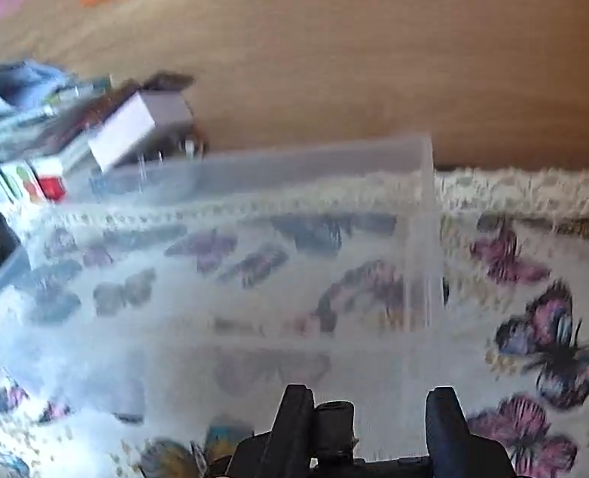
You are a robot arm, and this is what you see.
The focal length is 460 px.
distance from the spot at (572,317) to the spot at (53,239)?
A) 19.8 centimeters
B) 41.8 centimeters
B) 41.8 centimeters
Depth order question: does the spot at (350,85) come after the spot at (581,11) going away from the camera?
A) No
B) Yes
B) Yes
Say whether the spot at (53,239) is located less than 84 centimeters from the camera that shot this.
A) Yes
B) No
A) Yes
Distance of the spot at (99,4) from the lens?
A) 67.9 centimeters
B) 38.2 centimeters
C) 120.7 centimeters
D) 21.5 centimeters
B) 38.2 centimeters
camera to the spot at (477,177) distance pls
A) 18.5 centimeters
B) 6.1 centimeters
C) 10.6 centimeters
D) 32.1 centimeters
D) 32.1 centimeters
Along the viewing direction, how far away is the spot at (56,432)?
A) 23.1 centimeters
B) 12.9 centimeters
A) 23.1 centimeters
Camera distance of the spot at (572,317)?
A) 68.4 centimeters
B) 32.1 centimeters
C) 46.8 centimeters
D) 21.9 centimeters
D) 21.9 centimeters
